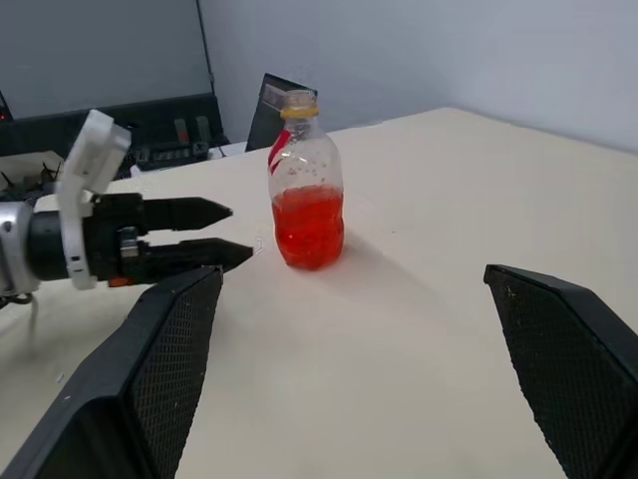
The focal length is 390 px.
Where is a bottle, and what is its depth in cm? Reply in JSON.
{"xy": [306, 189], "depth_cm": 34.7}
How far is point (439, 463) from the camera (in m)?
0.221
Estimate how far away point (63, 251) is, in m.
0.259
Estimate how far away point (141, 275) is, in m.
0.271
